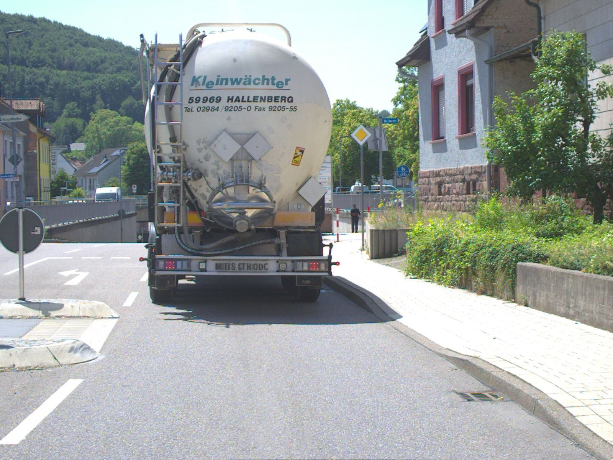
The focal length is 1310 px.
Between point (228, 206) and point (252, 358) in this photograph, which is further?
point (228, 206)

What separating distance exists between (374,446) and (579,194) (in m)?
12.9

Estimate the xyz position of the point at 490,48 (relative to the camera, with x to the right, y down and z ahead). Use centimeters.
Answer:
(431, -422, 3076)

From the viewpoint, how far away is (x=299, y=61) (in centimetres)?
1700

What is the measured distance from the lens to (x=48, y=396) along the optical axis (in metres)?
10.1

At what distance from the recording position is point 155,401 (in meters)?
9.86

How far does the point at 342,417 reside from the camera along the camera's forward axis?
917 cm

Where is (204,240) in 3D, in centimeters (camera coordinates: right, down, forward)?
(-134, 14, 1723)

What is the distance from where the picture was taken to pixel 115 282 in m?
23.5

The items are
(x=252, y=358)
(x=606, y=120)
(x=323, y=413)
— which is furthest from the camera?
(x=606, y=120)

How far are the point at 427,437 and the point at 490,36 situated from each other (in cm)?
2318

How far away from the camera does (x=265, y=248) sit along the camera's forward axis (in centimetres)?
1712

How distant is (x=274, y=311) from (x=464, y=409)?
8442 mm

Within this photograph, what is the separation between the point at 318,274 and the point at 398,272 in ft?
23.8

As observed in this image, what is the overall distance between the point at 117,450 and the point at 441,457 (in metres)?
1.96

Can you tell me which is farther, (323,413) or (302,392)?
(302,392)

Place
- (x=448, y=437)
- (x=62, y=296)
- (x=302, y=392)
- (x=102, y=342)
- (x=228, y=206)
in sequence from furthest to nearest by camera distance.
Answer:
(x=62, y=296)
(x=228, y=206)
(x=102, y=342)
(x=302, y=392)
(x=448, y=437)

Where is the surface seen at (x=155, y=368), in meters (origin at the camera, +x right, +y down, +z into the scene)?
(-1.35, 1.23, 11.73)

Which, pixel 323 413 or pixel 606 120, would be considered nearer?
pixel 323 413

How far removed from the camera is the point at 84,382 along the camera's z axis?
10837mm

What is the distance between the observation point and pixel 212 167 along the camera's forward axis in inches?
662

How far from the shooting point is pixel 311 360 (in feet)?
40.8

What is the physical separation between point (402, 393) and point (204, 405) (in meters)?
1.66
